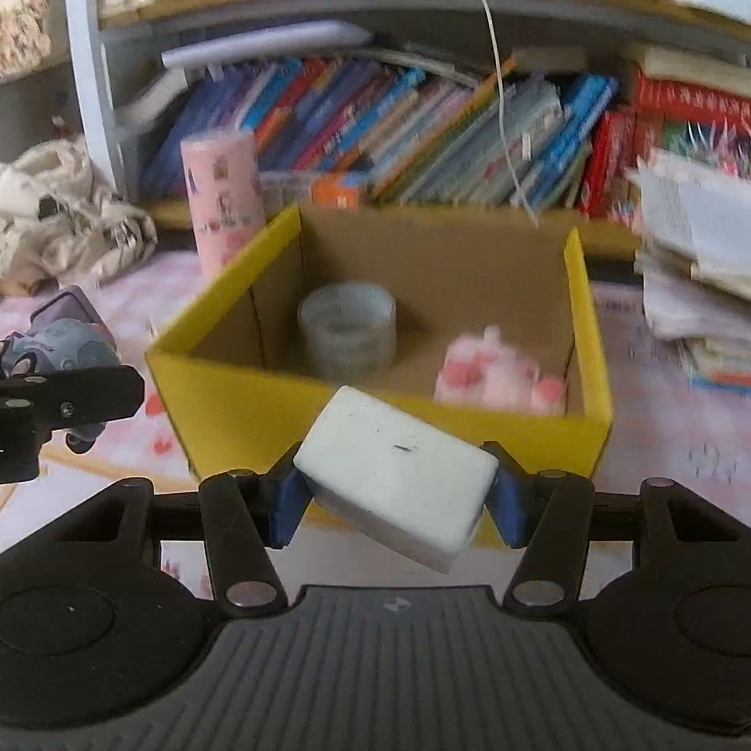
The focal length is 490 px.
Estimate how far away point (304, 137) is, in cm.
58.3
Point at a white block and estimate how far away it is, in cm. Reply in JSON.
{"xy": [412, 487], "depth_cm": 11.2}
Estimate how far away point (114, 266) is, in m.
0.541
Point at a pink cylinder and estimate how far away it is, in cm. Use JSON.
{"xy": [220, 161], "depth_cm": 45.3}
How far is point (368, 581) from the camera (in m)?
0.257
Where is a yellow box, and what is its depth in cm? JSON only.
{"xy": [234, 386], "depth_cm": 23.5}
